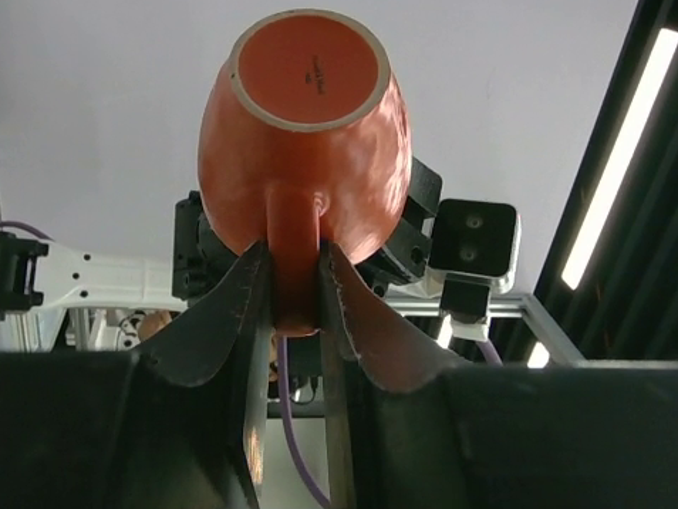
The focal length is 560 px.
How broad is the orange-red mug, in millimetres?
roughly 58 mm
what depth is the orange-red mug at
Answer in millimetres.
roughly 125 mm
